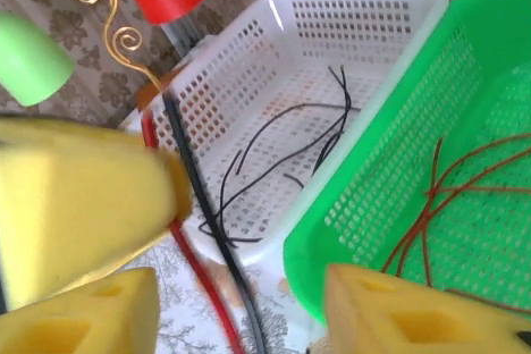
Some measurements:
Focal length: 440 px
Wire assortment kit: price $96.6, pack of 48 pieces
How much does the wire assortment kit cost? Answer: $96.6
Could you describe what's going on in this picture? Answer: Two perforated plastic baskets, one white and one green, sit on a surface with a floral pattern, with dark wires in the white one and red wires in the green one. Yellow gripper parts show along the left and bottom edges, and a red and a black wire stretch across the view near them. A green object and a red object are partly visible at the top left.
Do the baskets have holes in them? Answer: Yes, both baskets are perforated with many small holes.
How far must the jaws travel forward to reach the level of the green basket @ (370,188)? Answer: approx. 23.0 centimetres
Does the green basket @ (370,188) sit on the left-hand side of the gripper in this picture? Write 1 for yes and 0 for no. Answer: 0
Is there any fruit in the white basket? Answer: No, it holds only dark wires.
